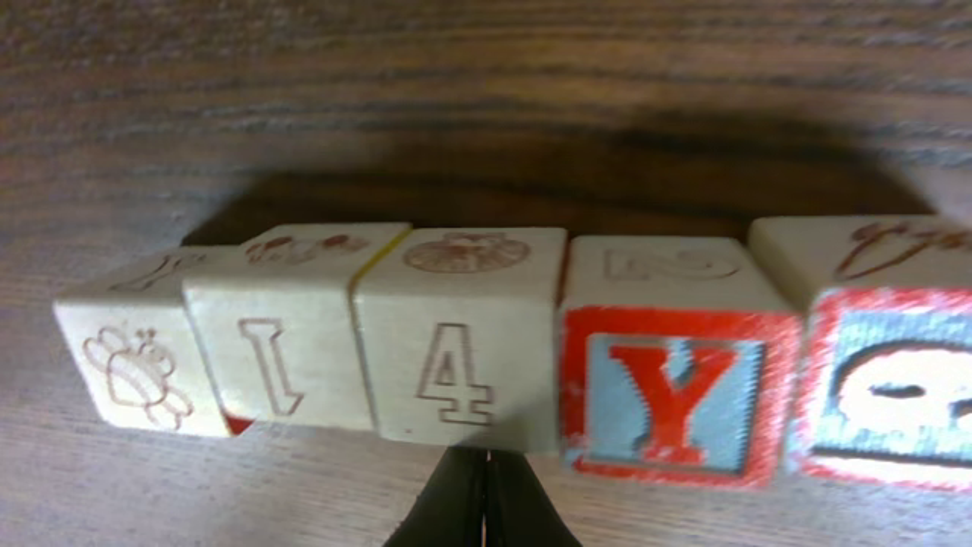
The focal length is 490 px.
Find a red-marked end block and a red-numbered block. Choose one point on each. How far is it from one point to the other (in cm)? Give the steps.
Red-marked end block: pixel (883, 424), depth ≈ 6.3 cm
Red-numbered block: pixel (684, 325), depth ≈ 6.4 cm
Offset across the image ≈ 2.9 cm
Depth offset = 6.4 − 6.3 = 0.1 cm
Distance = √(offset across the image² + depth offset²) = √(2.9² + 0.1²) = 2.9 cm
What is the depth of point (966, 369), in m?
0.06
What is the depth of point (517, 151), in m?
0.09
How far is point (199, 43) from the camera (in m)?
0.10
